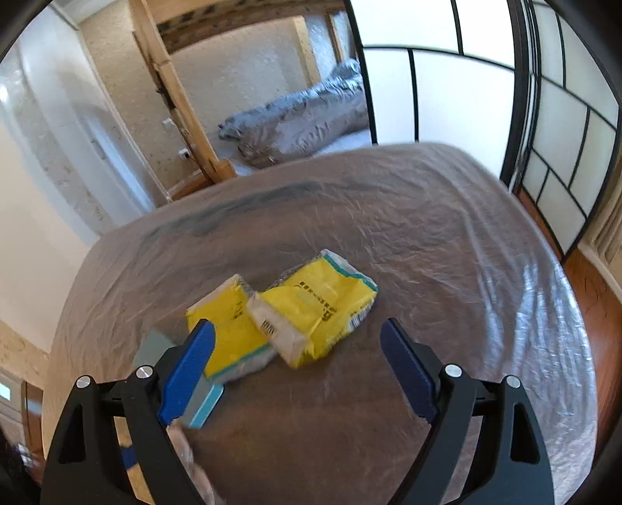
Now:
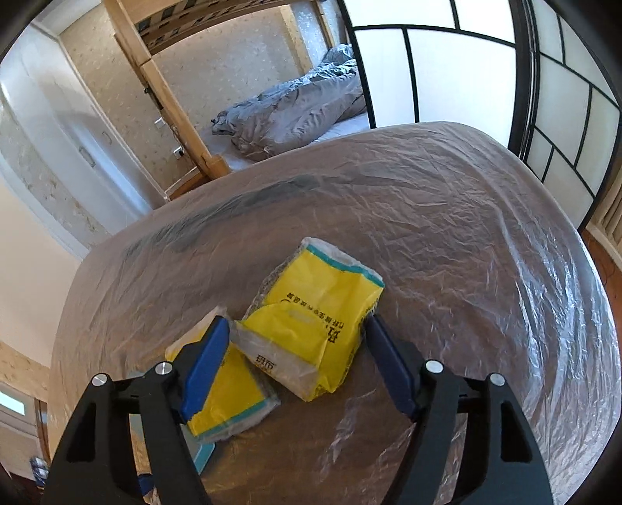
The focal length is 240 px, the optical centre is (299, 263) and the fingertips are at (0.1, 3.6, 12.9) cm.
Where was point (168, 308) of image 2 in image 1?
[188, 280]
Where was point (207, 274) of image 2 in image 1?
[225, 254]
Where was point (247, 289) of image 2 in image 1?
[260, 264]
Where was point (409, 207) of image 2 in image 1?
[392, 209]
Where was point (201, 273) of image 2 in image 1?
[219, 253]
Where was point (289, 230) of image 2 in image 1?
[295, 221]
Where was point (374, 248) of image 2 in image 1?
[361, 236]
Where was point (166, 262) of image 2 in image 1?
[186, 244]
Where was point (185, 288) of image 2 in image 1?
[204, 264]
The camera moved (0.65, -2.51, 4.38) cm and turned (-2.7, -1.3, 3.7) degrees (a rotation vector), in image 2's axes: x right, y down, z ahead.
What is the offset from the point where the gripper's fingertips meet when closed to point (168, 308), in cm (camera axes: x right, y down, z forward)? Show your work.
In image 1: (188, 280)
Lens distortion: too large to triangulate
Depth ≈ 18.1 cm
Right of the camera ≈ -11.2 cm
Down from the camera ≈ 3.8 cm
Offset = (right, down, depth) − fingertips = (-11.2, 3.8, 18.1) − (0.1, 3.6, 12.9) = (-11.3, 0.2, 5.2) cm
If I closed now, would that point be between the fingertips? no
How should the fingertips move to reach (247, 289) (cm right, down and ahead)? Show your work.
In image 1: (260, 264)
Lens distortion: small
Corrected for the turn = (260, 264) rotated by (2.7, 1.3, -3.7) degrees = (265, 255)
Disparity in y = 255 − 289 = -34 px
Pixels from centre = 255 − 263 = -8 px
Depth = (focal length × move down − pixels from centre × move ahead) / disparity = (240 × (-2.51) − (-8) × 4.38) / (-34) = (-602.4 − (-35.04)) / (-34) = -567.36 / (-34) = 16.7 cm
Right of the camera = (x − centre x) × depth / focal length = (247 − 299) × 16.7 / 240 = -3.6 cm
Down from the camera = (y − centre y) × depth / focal length = (289 − 263) × 16.7 / 240 = 1.8 cm
Offset = (right, down, depth) − fingertips = (-3.6, 1.8, 16.7) − (0.1, 3.6, 12.9) = (-3.7, -1.8, 3.8) cm
If I closed now, would that point be between the fingertips? no
